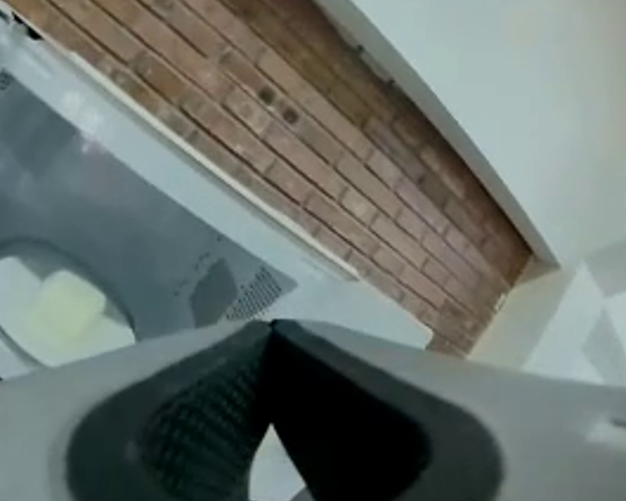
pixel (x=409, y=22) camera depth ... 0.64m
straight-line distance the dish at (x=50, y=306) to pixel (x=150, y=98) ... 0.50m
